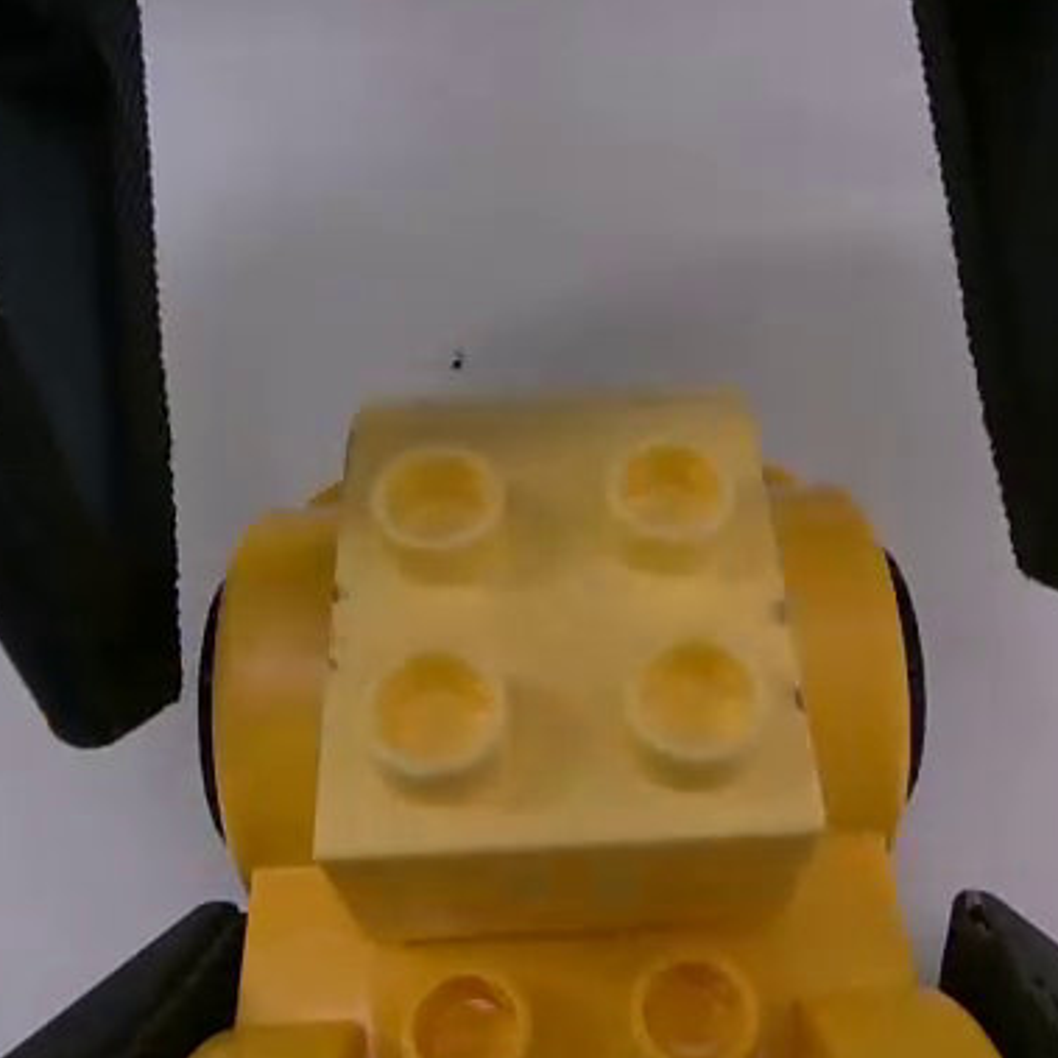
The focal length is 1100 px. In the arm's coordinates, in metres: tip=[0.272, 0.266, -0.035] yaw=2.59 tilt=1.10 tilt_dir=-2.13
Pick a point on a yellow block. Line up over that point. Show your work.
Yellow block: pixel (568, 743)
Going straight down, the gripper lands at: (594, 961)
Error right in the image ≈ -0.002 m
Error up in the image ≈ 0.005 m
Image right, in the arm's axes = (cos(yaw), sin(yaw)) = (cos(2.59), sin(2.59)) = (-0.852, 0.524)
Image up, in the arm's axes = (-sin(yaw), cos(yaw)) = (-0.524, -0.852)
Move = error right * image right + error up * image up = -0.002 * (-0.852, 0.524) + 0.005 * (-0.524, -0.852) = (-0.001, -0.005) m
Goal = tip + move = (0.272, 0.266) + (-0.001, -0.005) = (0.271, 0.261) m
Distance to move = sqrt((-0.001)^2 + (-0.005)^2) = 0.005 m
Already lined up (within 0.02 m)? 0.005 < 0.02, so yes
